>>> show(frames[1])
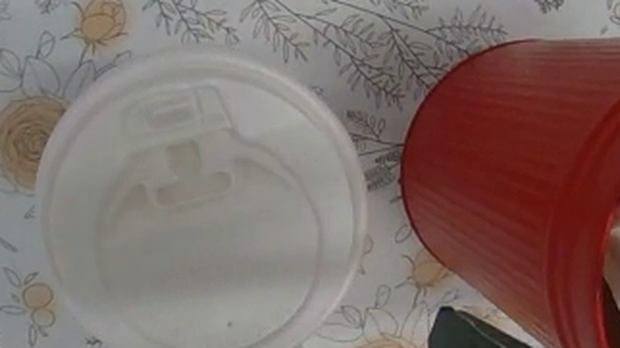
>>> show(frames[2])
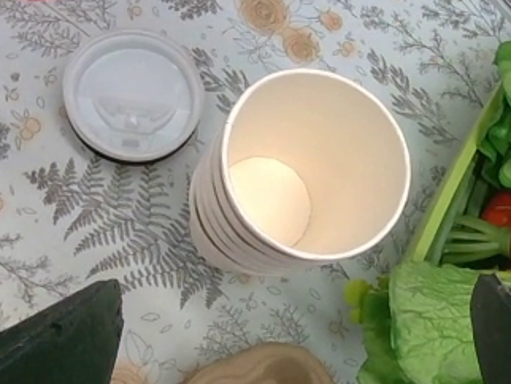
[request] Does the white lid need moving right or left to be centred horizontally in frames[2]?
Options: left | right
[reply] right
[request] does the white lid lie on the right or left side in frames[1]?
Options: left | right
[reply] left
